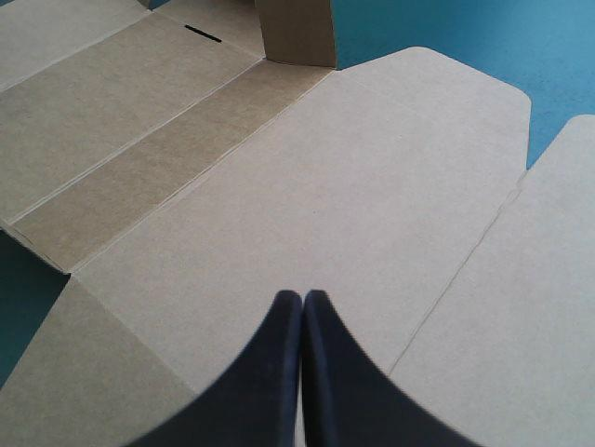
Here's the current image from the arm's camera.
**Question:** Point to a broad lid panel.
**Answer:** (307, 196)

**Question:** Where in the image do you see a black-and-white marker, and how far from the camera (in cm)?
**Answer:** No black-and-white marker in view

